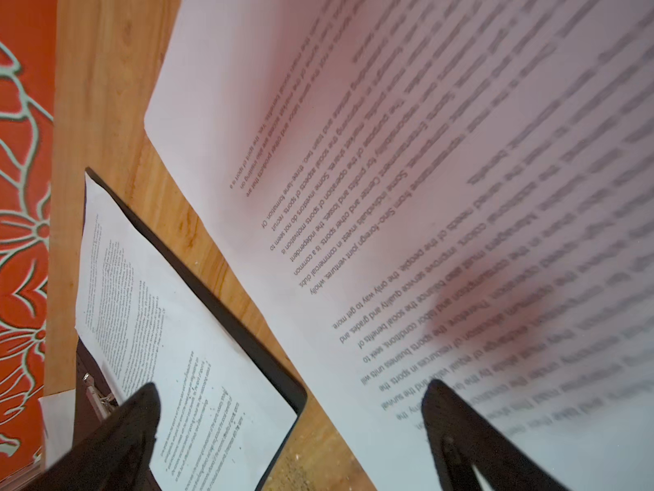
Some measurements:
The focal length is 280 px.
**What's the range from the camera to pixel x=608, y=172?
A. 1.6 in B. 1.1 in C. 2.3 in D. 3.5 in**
D.

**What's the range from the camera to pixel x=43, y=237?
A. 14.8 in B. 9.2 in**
A.

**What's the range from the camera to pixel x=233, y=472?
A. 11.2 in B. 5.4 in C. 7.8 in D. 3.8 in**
C.

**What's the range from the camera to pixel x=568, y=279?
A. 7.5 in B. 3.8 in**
B.

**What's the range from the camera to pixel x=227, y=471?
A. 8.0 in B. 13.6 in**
A.

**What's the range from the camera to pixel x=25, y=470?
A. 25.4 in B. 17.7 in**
A.

